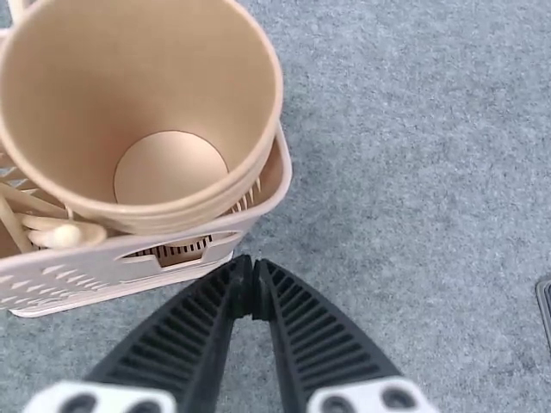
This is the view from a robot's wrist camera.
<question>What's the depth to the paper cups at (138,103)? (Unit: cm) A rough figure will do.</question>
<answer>Looks like 16 cm.</answer>
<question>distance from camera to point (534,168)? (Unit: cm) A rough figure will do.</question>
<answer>Roughly 36 cm from the viewpoint.</answer>
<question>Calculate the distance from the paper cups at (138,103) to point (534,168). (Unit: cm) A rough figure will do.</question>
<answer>36 cm</answer>
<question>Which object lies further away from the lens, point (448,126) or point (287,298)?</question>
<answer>Point (448,126) is deeper.</answer>
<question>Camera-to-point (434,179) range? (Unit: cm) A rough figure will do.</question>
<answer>Roughly 33 cm.</answer>
